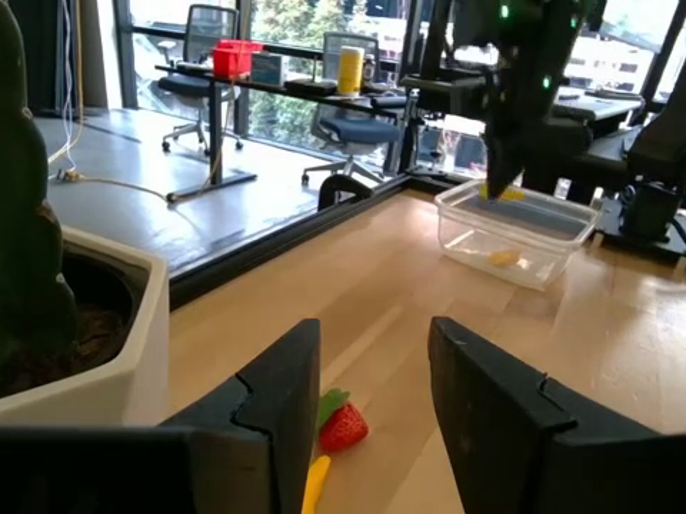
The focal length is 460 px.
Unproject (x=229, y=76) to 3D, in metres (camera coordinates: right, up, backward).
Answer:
(-0.601, 0.954, -2.430)

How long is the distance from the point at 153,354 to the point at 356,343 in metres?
0.255

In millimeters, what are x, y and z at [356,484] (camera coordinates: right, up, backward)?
(8, -136, -274)

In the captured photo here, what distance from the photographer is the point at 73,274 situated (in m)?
0.178

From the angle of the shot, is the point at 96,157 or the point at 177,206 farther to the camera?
the point at 96,157

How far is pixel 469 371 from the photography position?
8.1 centimetres

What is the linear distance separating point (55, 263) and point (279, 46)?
3755 millimetres

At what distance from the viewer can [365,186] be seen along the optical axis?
2.258ft

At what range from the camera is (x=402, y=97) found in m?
2.305

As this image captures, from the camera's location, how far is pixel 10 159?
0.423 feet

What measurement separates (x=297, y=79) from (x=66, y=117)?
2821 millimetres

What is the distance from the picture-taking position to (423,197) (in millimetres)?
791

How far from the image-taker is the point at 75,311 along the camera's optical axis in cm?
15.7

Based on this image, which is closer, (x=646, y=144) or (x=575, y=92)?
(x=646, y=144)

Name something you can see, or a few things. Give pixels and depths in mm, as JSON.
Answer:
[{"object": "strawberry", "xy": [342, 426], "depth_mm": 291}]

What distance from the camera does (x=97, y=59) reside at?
4.476 metres

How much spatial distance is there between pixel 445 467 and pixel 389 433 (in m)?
0.042

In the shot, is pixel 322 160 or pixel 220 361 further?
pixel 322 160
